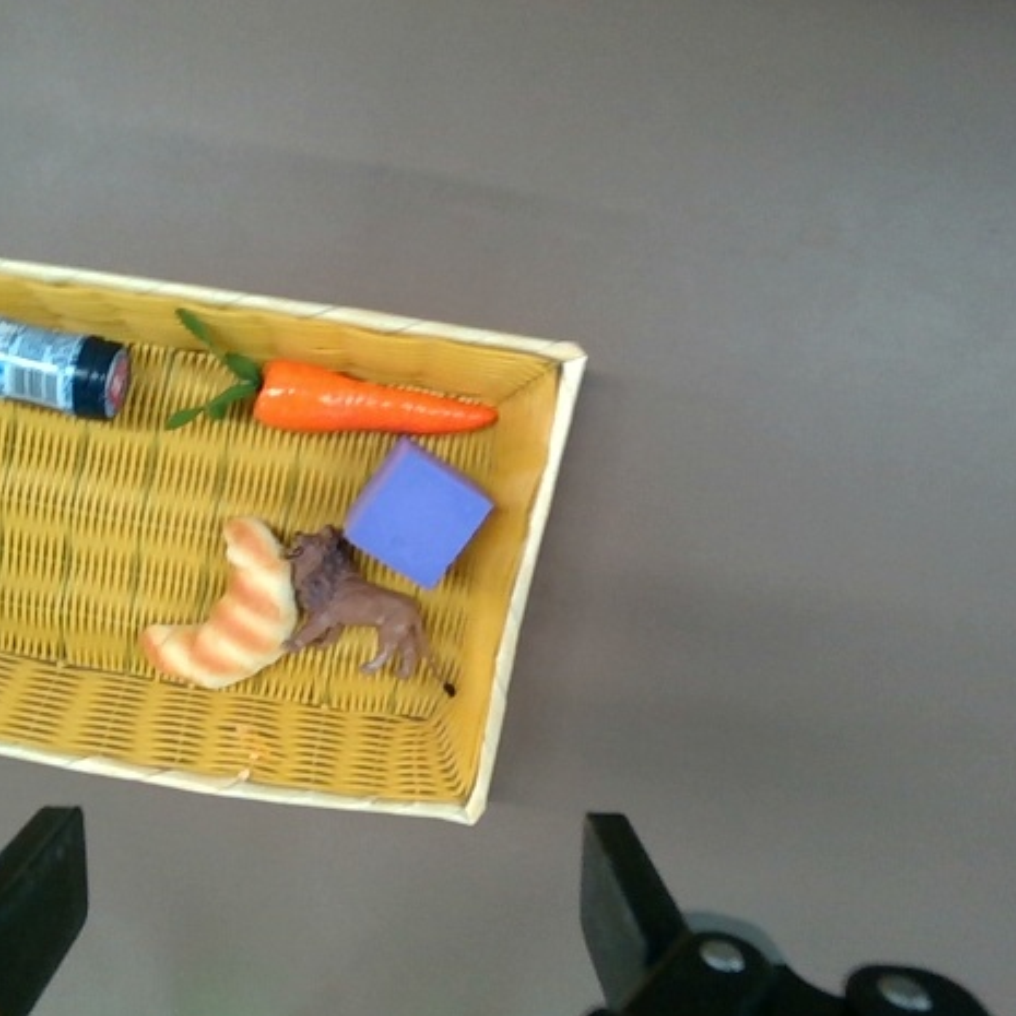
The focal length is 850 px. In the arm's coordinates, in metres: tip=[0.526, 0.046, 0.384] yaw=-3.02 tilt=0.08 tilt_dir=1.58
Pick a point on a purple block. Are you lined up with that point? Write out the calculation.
Purple block: pixel (420, 510)
Going straight down, the gripper lands at: (378, 520)
Error right in the image ≈ 0.024 m
Error up in the image ≈ 0.006 m
Image right, in the arm's axes = (cos(yaw), sin(yaw)) = (cos(-3.02), sin(-3.02)) = (-0.993, -0.121)
Image up, in the arm's axes = (-sin(yaw), cos(yaw)) = (0.121, -0.993)
Move = error right × image right + error up × image up = 0.024 × (-0.993, -0.121) + 0.006 × (0.121, -0.993) = (-0.023, -0.009) m
New position = tip + move = (0.526, 0.046) + (-0.023, -0.009) = (0.503, 0.037) m
Distance to move = √((-0.023)² + (-0.009)²) = 0.025 m
Lined up (within 0.02 m)? 0.025 ≥ 0.02, so no
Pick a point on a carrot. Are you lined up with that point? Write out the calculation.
Carrot: pixel (302, 398)
Going straight down, the gripper lands at: (378, 520)
Error right in the image ≈ -0.044 m
Error up in the image ≈ 0.069 m
Image right, in the arm's axes = (cos(yaw), sin(yaw)) = (cos(-3.02), sin(-3.02)) = (-0.993, -0.121)
Image up, in the arm's axes = (-sin(yaw), cos(yaw)) = (0.121, -0.993)
Move = error right × image right + error up × image up = -0.044 × (-0.993, -0.121) + 0.069 × (0.121, -0.993) = (0.052, -0.063) m
New position = tip + move = (0.526, 0.046) + (0.052, -0.063) = (0.578, -0.017) m
Distance to move = √(0.052² + (-0.063)²) = 0.082 m
Lined up (within 0.02 m)? 0.082 ≥ 0.02, so no
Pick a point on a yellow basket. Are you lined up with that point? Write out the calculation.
Yellow basket: pixel (31, 536)
Going straight down, the gripper lands at: (378, 520)
Error right in the image ≈ -0.226 m
Error up in the image ≈ -0.018 m
Image right, in the arm's axes = (cos(yaw), sin(yaw)) = (cos(-3.02), sin(-3.02)) = (-0.993, -0.121)
Image up, in the arm's axes = (-sin(yaw), cos(yaw)) = (0.121, -0.993)
Move = error right × image right + error up × image up = -0.226 × (-0.993, -0.121) + (-0.018) × (0.121, -0.993) = (0.222, 0.045) m
New position = tip + move = (0.526, 0.046) + (0.222, 0.045) = (0.748, 0.091) m
Distance to move = √(0.222² + 0.045²) = 0.227 m
Lined up (within 0.02 m)? 0.227 ≥ 0.02, so no
